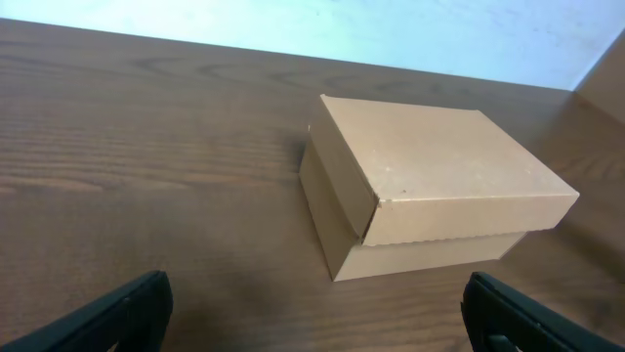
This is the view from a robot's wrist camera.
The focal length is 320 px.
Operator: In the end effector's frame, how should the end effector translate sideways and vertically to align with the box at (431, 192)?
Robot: You'd move 8.0 centimeters right and 3.2 centimeters down.
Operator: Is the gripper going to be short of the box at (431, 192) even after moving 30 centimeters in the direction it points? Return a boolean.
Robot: False
